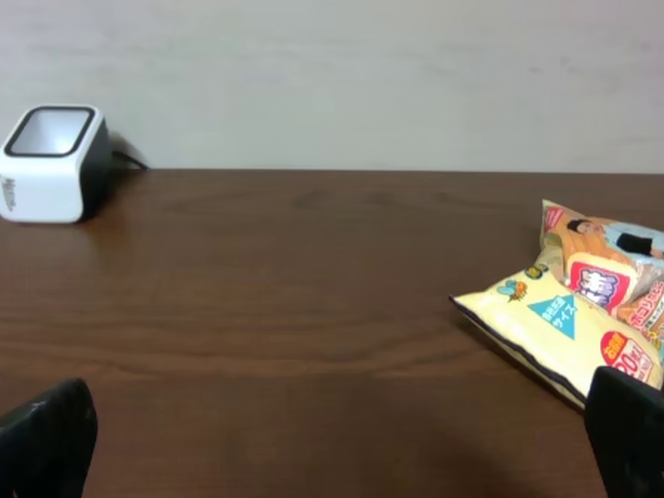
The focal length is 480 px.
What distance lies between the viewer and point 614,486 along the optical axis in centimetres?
8.5

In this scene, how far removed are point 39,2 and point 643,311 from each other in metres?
0.63

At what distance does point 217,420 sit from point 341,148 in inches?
15.80

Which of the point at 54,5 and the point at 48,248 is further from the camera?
the point at 54,5

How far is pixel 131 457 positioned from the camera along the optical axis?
0.27 metres

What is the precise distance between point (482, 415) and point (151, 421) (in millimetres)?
204

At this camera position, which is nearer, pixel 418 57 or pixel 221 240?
pixel 221 240

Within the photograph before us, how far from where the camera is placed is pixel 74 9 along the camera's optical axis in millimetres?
499

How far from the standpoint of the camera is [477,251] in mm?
472

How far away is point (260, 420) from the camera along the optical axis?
29.5 centimetres

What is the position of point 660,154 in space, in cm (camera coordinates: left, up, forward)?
(-45.0, 12.9, 65.1)

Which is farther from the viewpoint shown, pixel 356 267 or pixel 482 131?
pixel 482 131

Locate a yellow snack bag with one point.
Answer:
(590, 300)

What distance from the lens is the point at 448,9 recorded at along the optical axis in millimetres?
535

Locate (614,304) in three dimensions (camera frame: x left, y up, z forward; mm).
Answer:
(-214, -42, 363)

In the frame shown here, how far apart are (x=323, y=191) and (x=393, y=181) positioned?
95 mm

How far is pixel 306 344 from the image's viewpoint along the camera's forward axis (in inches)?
13.87

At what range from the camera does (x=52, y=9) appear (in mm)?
498
